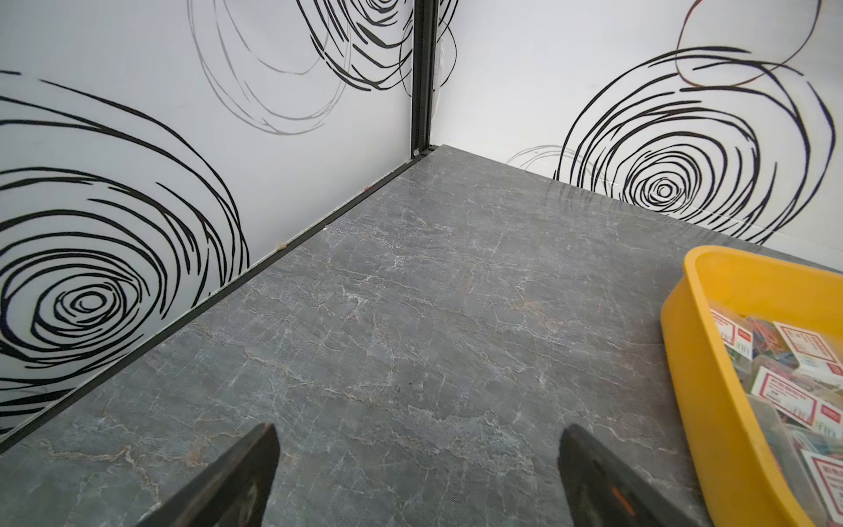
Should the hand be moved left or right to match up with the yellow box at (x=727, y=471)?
right
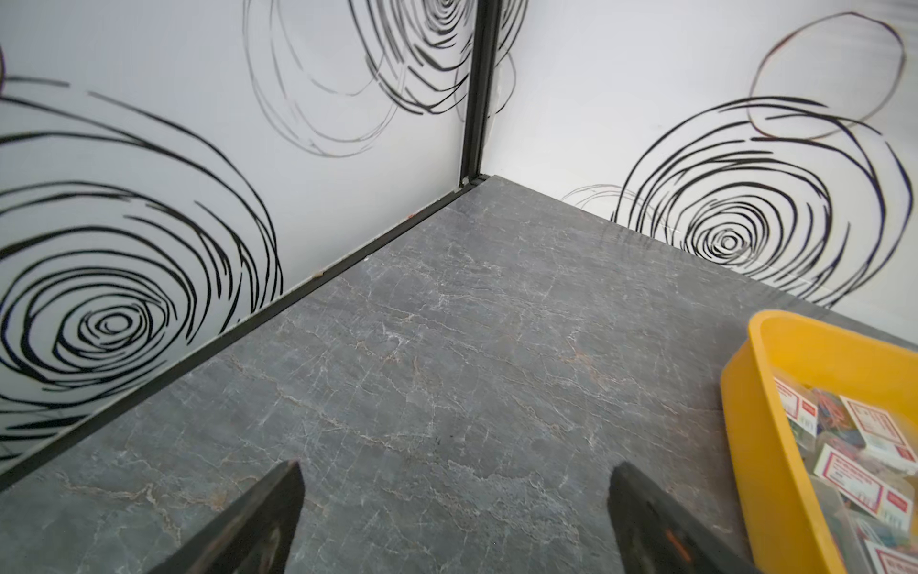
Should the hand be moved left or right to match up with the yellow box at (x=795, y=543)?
right
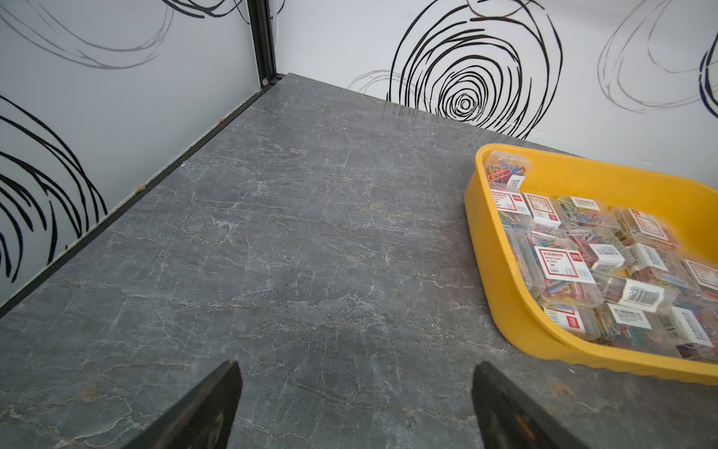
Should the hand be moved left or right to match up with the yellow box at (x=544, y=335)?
right
